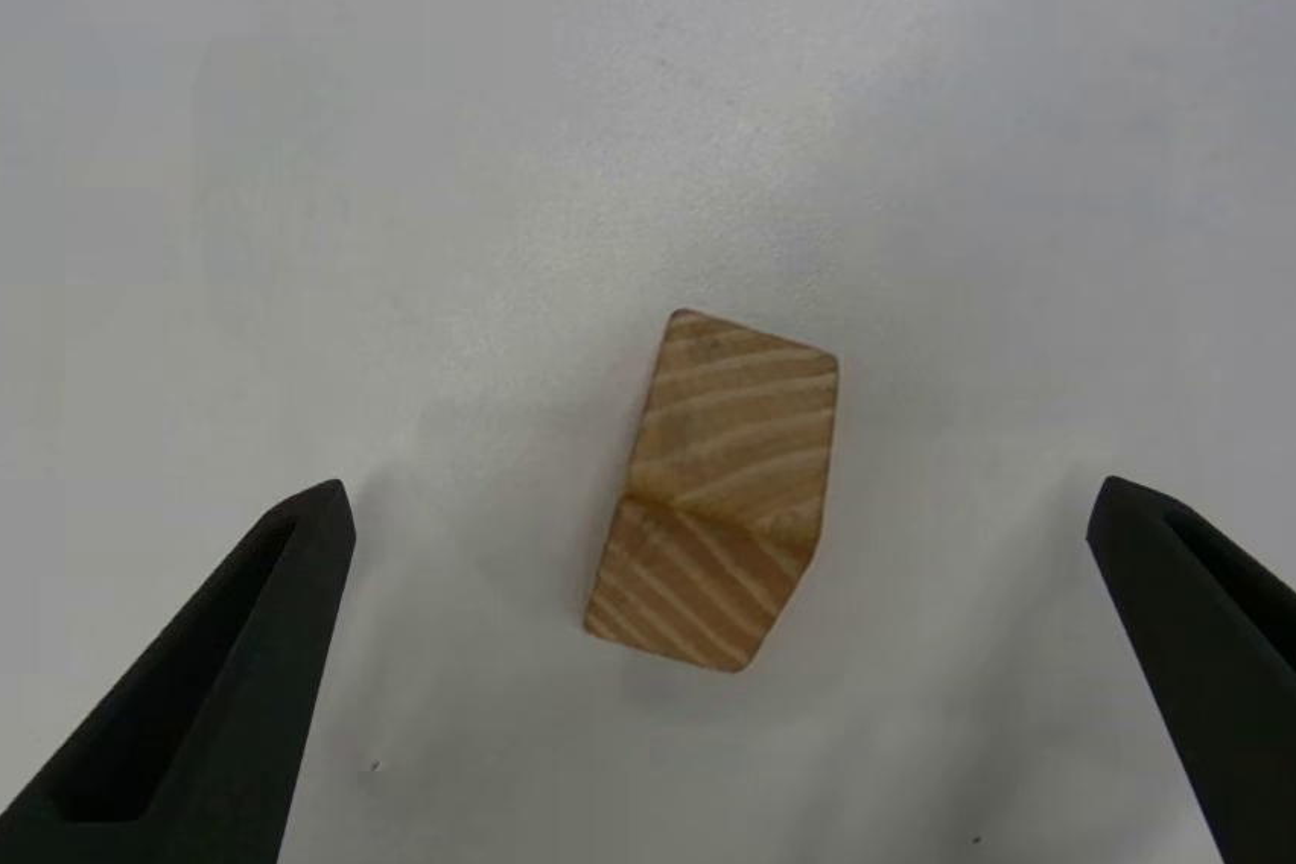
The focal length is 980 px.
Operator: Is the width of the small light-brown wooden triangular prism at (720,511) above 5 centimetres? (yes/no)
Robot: no
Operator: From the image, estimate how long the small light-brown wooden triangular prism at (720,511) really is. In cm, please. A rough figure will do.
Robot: 5 centimetres
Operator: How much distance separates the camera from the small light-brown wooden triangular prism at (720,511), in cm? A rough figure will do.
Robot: 12 centimetres
